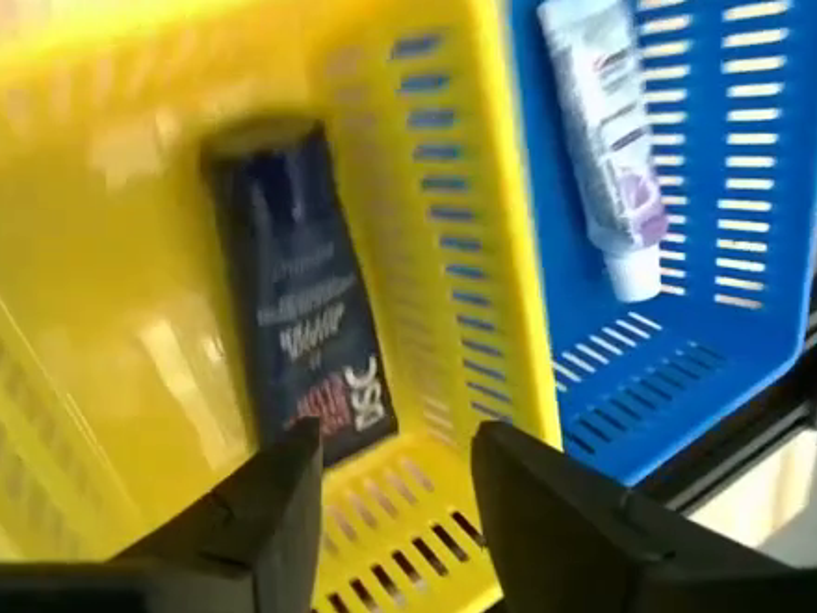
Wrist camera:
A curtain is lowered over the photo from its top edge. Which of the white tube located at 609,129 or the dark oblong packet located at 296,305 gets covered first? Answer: The white tube.
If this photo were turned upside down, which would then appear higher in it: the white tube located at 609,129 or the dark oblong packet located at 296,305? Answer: The dark oblong packet.
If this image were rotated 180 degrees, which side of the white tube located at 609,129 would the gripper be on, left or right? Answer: Right.
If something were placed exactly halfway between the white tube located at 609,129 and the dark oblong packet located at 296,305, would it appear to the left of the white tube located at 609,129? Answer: Yes.
